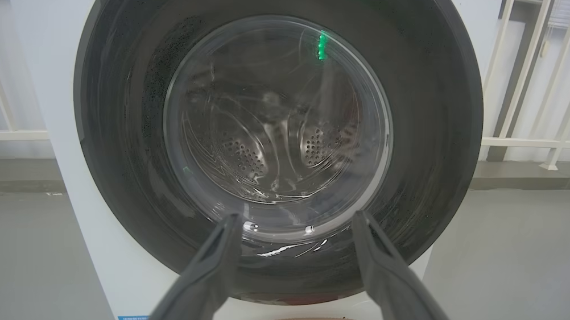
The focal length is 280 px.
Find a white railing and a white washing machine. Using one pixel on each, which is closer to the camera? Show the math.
White railing: pixel (8, 133), depth ~ 117.5 cm
White washing machine: pixel (264, 96), depth ~ 40.5 cm
Depths: 40.5 < 117.5
Answer: white washing machine
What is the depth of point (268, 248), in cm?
45.0
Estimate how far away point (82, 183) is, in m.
0.392
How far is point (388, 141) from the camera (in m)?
0.406
